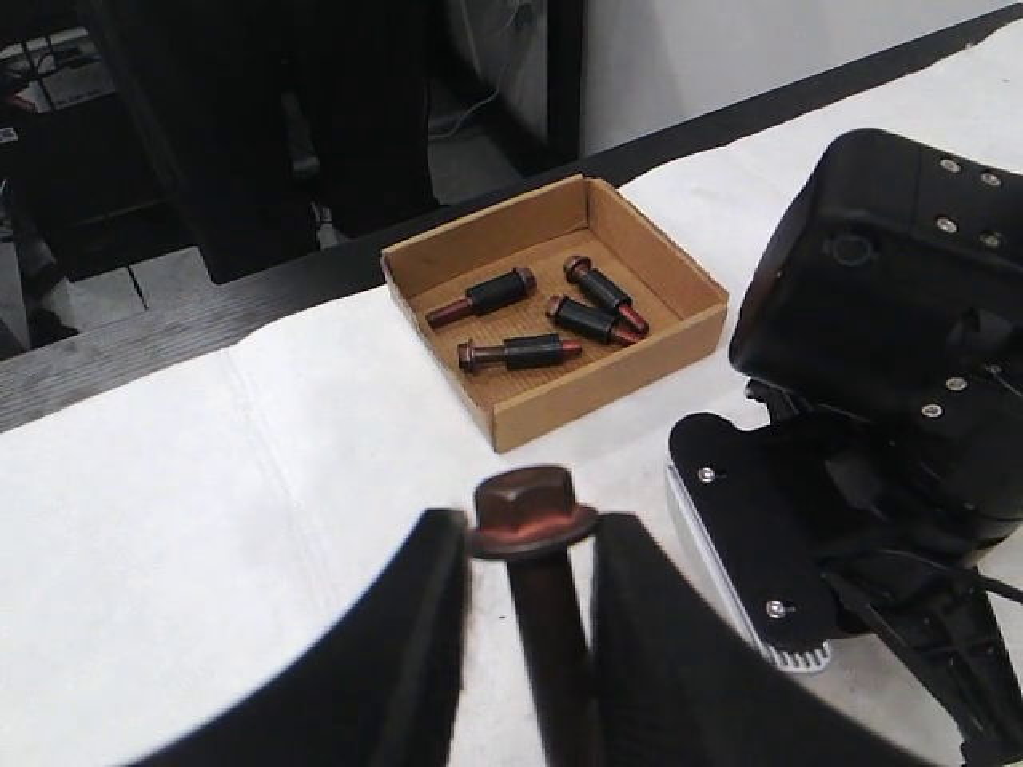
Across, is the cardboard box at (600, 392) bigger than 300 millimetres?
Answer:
no
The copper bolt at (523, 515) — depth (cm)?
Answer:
The depth is 11.8 centimetres.
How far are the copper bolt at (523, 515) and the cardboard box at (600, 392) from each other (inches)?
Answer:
approx 12.6 inches
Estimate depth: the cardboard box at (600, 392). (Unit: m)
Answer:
The camera is 0.434 metres from the cardboard box at (600, 392).
